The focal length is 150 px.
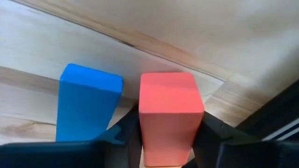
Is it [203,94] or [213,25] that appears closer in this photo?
[213,25]

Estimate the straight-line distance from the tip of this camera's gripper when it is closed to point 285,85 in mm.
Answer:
93

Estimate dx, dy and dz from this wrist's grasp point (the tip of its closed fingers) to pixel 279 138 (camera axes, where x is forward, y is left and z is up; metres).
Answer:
(0.014, -0.093, -0.026)

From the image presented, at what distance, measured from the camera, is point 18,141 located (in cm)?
11.5

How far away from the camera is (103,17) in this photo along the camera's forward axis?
0.066 m

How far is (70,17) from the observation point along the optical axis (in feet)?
0.211

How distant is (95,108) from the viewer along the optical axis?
3.34 inches

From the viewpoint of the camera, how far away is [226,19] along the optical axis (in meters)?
0.074

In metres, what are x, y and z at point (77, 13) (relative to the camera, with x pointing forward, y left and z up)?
(0.063, 0.032, 0.030)

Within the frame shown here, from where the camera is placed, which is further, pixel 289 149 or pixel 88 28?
pixel 88 28

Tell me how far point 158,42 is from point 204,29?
0.024 meters

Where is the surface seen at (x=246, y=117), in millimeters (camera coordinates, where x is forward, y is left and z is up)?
(136, -85, -30)

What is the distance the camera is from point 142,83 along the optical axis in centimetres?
8.3

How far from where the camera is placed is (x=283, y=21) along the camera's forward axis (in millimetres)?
79

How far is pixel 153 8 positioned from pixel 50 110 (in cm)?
8.9

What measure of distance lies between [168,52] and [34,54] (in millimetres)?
67

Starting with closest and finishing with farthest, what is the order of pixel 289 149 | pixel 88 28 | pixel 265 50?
1. pixel 289 149
2. pixel 88 28
3. pixel 265 50

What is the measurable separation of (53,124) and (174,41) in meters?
0.101

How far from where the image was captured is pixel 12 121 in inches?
3.95

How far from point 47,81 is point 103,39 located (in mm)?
42

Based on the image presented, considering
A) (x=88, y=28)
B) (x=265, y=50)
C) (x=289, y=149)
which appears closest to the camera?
(x=289, y=149)

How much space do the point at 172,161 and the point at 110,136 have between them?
63 mm

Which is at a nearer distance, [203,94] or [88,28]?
[88,28]

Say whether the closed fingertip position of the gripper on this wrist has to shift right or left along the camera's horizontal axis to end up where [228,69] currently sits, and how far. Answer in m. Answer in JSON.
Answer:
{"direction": "right", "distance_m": 0.038}

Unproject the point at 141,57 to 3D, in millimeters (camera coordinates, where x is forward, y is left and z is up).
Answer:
(82, 6, 15)

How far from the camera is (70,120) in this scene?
0.090 m

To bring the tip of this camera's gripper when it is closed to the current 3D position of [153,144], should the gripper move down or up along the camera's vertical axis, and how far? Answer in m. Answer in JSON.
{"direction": "down", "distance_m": 0.018}
